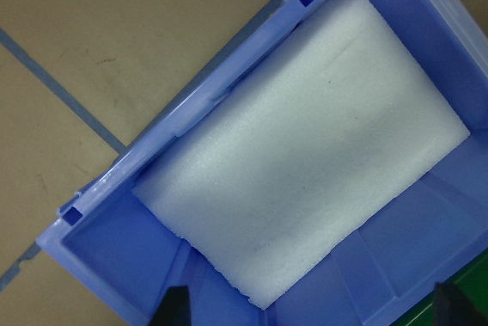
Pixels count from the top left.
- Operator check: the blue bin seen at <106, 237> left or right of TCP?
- Left.
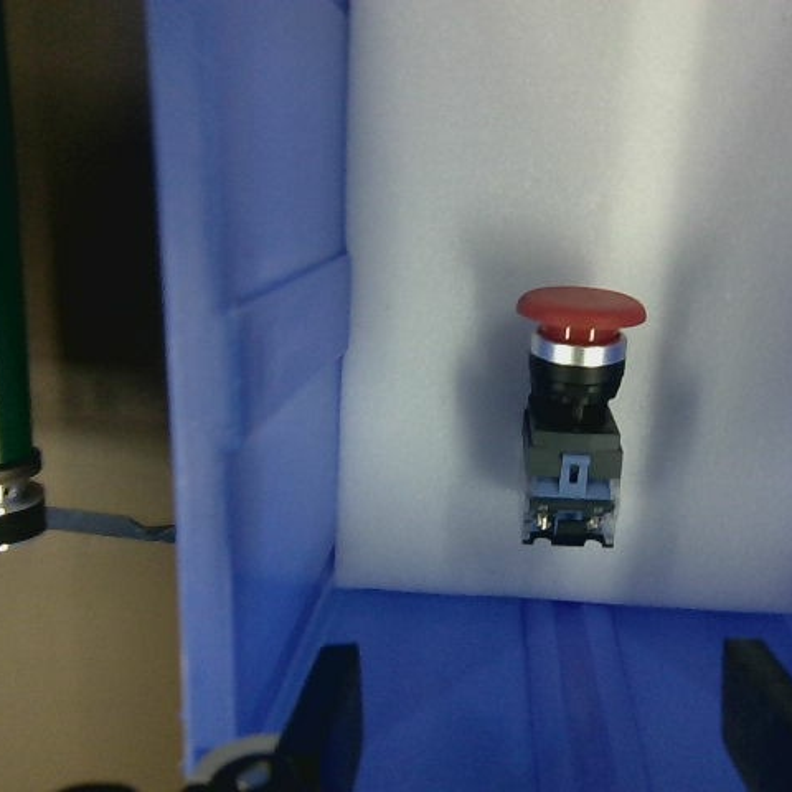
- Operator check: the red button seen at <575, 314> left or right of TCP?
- Right.
